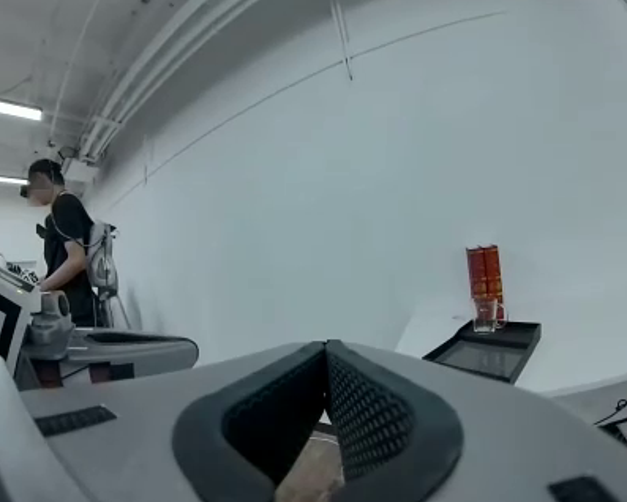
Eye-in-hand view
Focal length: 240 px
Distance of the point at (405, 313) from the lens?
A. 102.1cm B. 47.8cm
A
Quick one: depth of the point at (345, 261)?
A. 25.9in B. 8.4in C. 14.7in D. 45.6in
D
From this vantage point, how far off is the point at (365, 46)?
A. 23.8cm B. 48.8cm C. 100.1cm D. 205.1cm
C
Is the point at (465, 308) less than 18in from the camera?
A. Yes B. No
B
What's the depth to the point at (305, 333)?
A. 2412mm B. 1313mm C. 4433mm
B
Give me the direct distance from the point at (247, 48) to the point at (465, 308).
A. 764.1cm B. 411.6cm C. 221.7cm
C
